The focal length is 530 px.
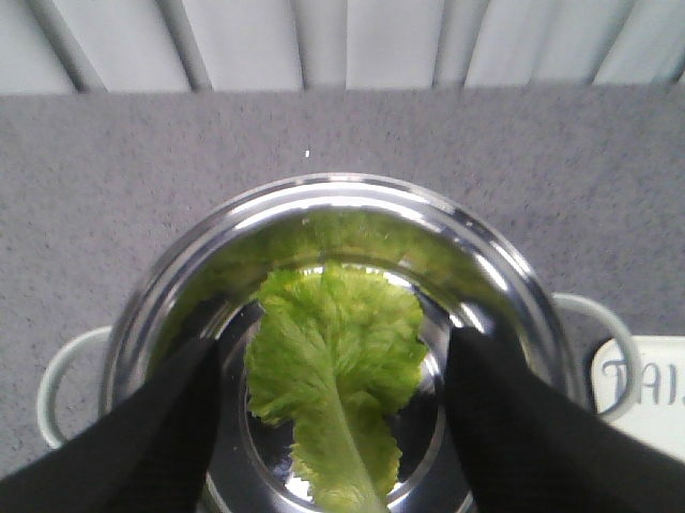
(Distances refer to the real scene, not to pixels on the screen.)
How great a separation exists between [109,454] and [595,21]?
1.749ft

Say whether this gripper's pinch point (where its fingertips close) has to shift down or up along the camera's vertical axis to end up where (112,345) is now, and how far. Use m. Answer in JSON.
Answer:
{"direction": "down", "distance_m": 0.029}

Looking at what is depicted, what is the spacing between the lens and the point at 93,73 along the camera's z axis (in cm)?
55.9

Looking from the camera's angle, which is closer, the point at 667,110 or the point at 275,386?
the point at 275,386

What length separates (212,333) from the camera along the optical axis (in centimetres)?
35.3

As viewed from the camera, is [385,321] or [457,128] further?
[457,128]

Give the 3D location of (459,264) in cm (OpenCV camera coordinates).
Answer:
(7.7, 1.8, 31.4)

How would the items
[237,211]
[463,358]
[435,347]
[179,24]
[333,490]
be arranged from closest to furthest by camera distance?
[463,358]
[333,490]
[237,211]
[435,347]
[179,24]

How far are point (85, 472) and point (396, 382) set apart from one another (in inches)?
10.51

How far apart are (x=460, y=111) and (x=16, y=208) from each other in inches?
16.76

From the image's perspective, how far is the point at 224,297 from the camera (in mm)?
348

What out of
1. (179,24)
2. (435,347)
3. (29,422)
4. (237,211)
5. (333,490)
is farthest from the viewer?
(179,24)

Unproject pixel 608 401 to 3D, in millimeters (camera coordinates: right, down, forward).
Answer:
(196, 118, 374)

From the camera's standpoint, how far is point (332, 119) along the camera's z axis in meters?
0.518

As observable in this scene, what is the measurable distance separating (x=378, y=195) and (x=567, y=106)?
0.960ft

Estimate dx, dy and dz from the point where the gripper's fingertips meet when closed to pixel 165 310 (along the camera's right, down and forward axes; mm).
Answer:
(-92, 13, 177)

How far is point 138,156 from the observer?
50.9 centimetres

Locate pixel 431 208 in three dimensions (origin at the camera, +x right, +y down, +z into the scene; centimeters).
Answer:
(6.1, -1.5, 31.5)

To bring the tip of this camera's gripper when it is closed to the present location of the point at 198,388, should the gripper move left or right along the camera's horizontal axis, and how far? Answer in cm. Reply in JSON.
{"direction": "left", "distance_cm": 2.5}

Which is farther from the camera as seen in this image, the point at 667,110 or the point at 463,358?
the point at 667,110

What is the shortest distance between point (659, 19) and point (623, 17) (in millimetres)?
29

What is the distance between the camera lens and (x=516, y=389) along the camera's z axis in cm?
8.9

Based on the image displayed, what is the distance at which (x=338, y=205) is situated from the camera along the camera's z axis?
1.069 feet

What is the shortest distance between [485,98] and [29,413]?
47.8 cm

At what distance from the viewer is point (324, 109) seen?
1.721ft

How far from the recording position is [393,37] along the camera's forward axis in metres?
0.482

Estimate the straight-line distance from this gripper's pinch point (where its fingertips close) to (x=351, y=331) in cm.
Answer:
22.5
